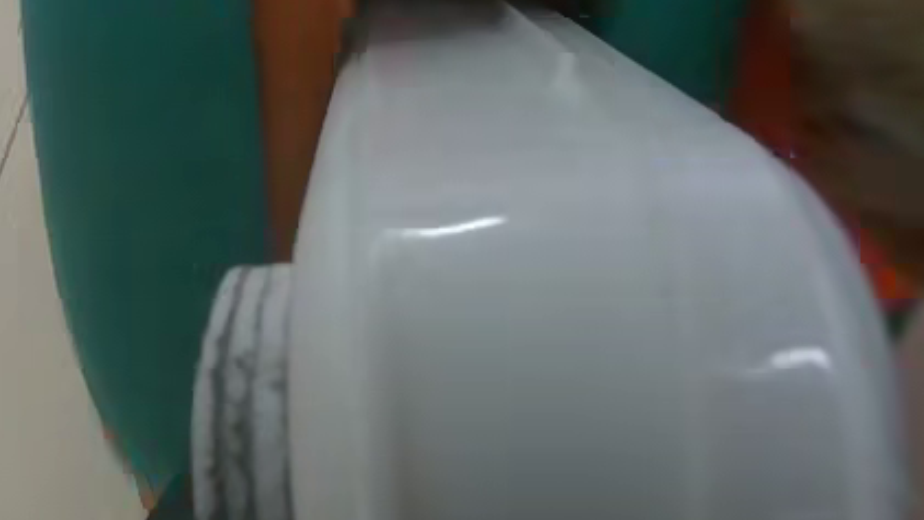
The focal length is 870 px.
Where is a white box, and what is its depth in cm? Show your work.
Location: (589, 398)
Opposite edges: (200, 399), (894, 399)
Size in pixels = 894 − 200 = 694 px
Real size ≈ 4.9 cm
Distance from the camera = focal length × real size / size in pixels = 870 × 4.9 / 694 = 6.1 cm
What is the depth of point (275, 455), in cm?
6.3
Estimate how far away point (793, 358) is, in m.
0.059
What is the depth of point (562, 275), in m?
0.061
